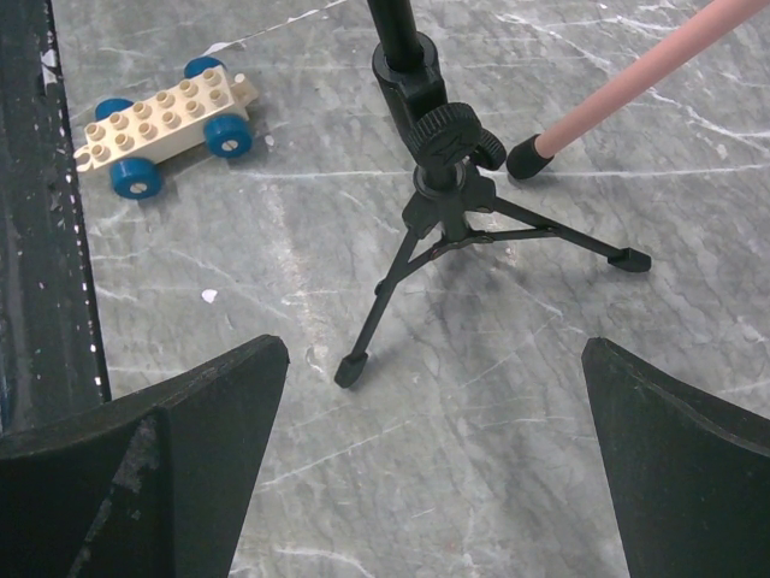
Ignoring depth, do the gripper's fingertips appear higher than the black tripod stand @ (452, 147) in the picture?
No
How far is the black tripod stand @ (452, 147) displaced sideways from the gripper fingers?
Right 6 mm
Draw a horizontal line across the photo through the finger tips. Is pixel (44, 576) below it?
Yes
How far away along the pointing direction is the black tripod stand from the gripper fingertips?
~47 mm
